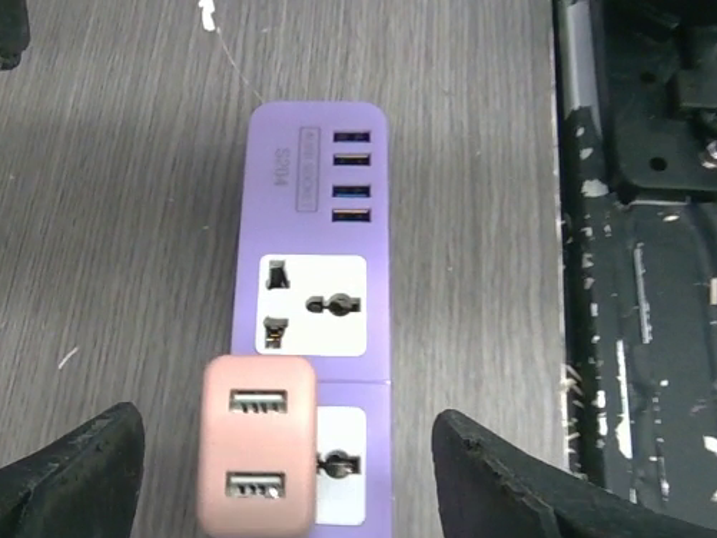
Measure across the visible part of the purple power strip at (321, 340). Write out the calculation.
True size ~ 4.8 cm
Edge pixels: (232, 340), (389, 340)
Size in pixels = 389 - 232 = 157 px
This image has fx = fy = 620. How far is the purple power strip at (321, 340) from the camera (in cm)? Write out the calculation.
Depth = focal length * true size / size in pixels = 620 * 4.8 / 157 = 19.0 cm
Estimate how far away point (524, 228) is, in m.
0.232
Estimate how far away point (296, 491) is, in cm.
12.9
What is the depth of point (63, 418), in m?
0.215
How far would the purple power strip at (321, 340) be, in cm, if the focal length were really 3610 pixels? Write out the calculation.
Depth = focal length * true size / size in pixels = 3610 * 4.8 / 157 = 110.4 cm
